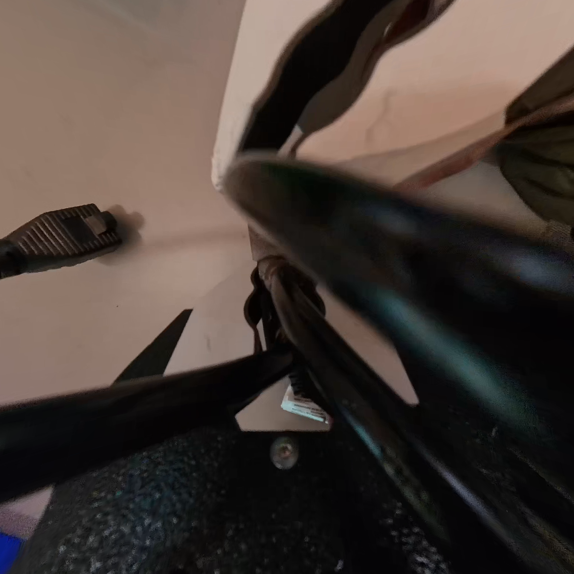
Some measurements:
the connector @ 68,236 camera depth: 12.9 centimetres
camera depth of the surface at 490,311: 3.3 centimetres
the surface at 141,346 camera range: 17.8 centimetres
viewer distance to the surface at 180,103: 15.1 centimetres
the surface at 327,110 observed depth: 8.6 centimetres
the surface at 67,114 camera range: 15.0 centimetres
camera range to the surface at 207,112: 15.2 centimetres
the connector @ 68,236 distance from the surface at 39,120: 8.7 centimetres
